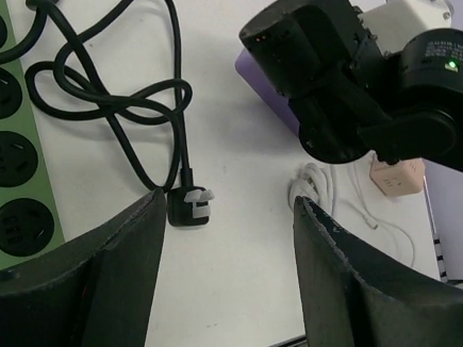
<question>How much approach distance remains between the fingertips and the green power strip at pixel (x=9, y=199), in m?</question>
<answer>0.060</answer>
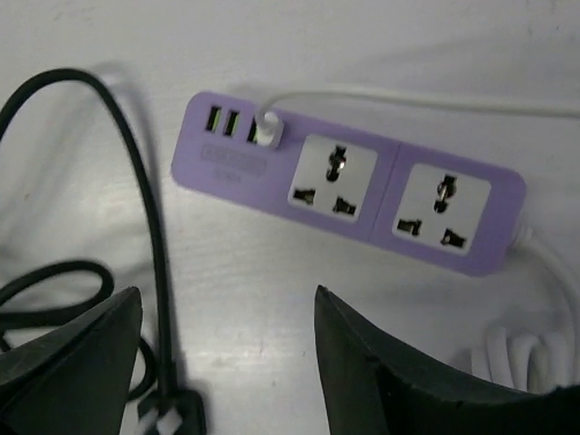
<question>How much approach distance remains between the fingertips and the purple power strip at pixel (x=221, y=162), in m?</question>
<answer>0.090</answer>
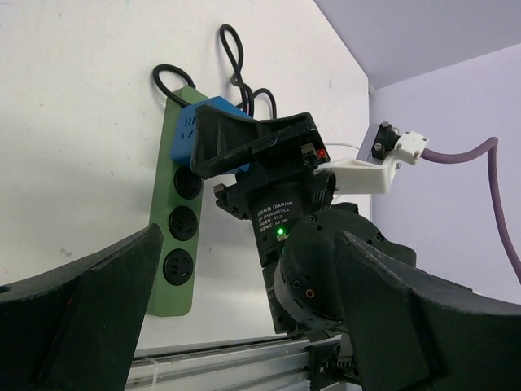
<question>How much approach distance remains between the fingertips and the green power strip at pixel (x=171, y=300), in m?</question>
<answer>0.038</answer>
